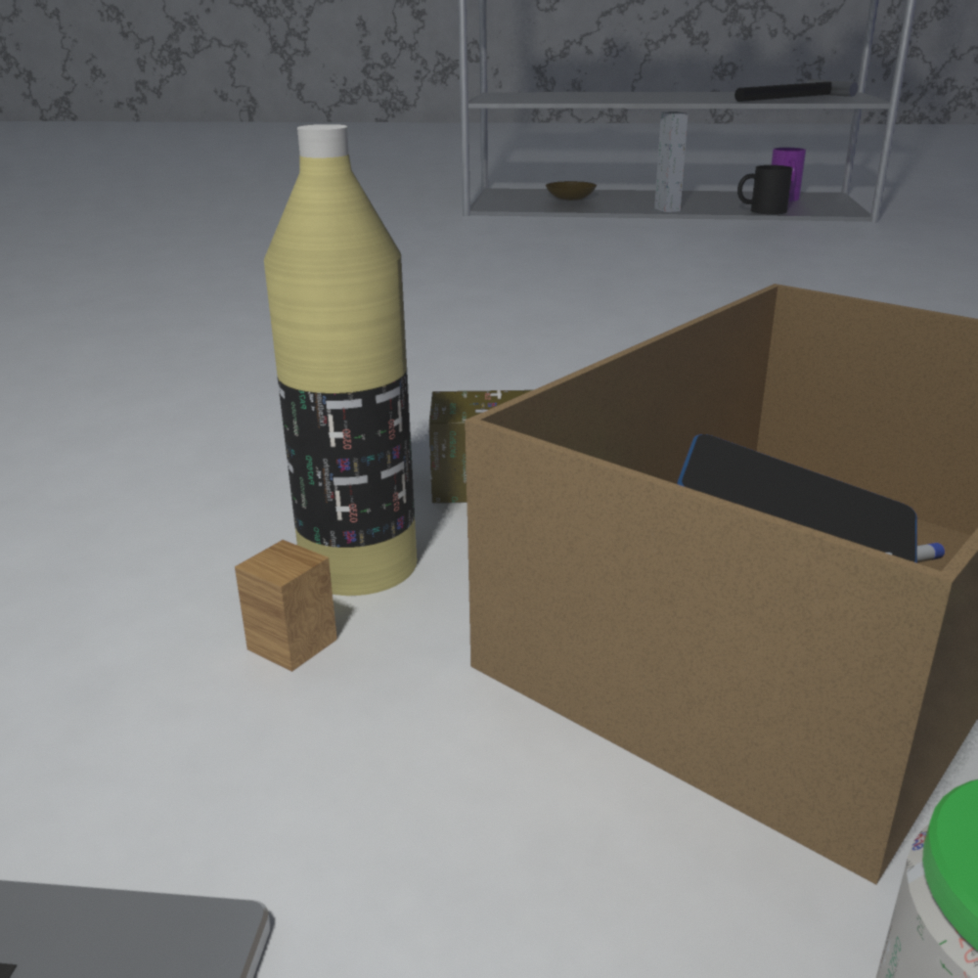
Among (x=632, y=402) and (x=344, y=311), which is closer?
(x=344, y=311)

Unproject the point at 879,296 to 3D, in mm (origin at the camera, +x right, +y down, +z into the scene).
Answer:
(563, -277, 1364)

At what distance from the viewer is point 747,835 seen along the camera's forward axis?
0.478 meters

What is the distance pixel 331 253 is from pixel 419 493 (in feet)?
0.951

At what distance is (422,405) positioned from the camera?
3.297 feet

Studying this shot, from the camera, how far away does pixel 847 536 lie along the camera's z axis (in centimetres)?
57.6

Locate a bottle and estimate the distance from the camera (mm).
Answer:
(342, 372), 602 mm

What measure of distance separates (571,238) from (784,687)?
1.403 m

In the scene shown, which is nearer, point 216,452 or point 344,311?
point 344,311

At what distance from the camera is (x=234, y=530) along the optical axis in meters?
0.765

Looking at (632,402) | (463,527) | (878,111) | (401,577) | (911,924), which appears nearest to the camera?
(911,924)

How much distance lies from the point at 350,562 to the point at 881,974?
0.422 m

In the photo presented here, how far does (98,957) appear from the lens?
406mm

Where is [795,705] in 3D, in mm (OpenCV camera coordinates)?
(144, 102, 445)

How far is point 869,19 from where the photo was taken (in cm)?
192.8

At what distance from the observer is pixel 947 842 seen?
11.99 inches

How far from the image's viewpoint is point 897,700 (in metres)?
0.408

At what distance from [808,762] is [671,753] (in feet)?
0.266
